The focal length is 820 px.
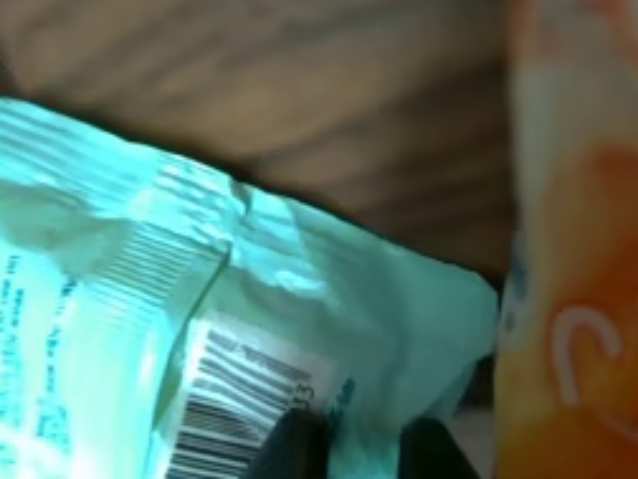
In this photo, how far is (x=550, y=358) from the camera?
70mm

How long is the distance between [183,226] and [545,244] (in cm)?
5.0

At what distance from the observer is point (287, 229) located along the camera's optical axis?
10.1 centimetres

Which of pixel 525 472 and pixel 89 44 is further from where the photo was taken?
pixel 89 44

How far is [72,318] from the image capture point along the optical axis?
10.7 centimetres

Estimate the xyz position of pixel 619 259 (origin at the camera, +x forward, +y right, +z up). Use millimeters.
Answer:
(66, 24, -2)

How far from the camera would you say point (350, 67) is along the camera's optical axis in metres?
0.09

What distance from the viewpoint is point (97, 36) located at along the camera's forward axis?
10.7cm

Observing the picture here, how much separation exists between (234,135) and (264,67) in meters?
0.01

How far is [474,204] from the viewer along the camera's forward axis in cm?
9.4

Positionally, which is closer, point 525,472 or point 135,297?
point 525,472

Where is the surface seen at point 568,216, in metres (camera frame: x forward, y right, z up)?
(0.069, 0.021, 0.002)

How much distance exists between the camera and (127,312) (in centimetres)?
10.3

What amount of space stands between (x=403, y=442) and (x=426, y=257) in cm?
2.1

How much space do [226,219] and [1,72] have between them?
0.136 feet

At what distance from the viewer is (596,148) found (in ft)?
0.22

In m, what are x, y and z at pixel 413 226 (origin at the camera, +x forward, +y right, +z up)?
(0.099, 0.012, 0.002)

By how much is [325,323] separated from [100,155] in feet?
0.12

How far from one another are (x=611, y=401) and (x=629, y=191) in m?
0.02

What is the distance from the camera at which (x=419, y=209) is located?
0.10 metres
